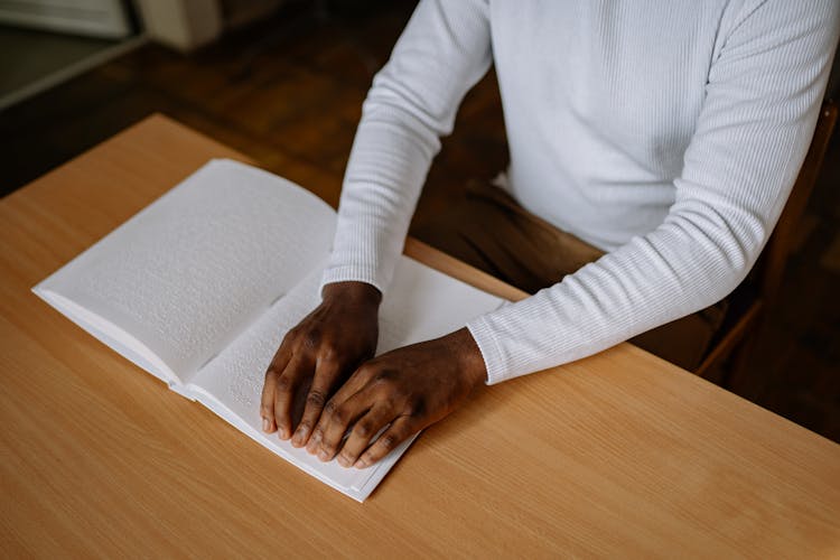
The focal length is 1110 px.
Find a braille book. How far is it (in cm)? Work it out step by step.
Position in the image: (239, 295)
Edge pixels: (71, 261), (494, 308)
Size in the image = √((494 − 71)² + (308 − 261)²) = 426 px
Real size ≈ 44.0 cm
Distance from the camera = focal length × real size / size in the image = 1110 × 44.0 / 426 = 114.6 cm
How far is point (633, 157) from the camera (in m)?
1.27
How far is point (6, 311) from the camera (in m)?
1.14
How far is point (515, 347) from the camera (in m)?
1.05
